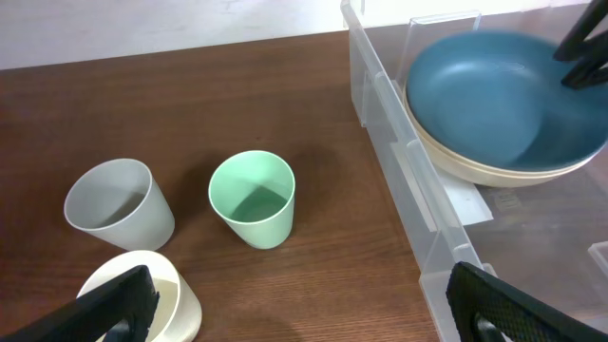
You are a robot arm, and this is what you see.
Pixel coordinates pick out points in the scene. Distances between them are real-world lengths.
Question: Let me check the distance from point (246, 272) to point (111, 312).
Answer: From point (246, 272) to point (111, 312) it is 247 mm.

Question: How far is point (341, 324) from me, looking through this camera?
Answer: The camera sees point (341, 324) at a depth of 278 mm.

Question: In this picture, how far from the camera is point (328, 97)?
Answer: Along the camera's viewing axis, point (328, 97) is 455 mm out.

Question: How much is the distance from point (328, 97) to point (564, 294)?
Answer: Measured in 3D, the distance from point (328, 97) to point (564, 294) is 348 mm.

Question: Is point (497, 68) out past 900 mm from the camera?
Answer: no

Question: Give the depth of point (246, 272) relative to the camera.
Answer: Measured from the camera, point (246, 272) is 312 mm away.

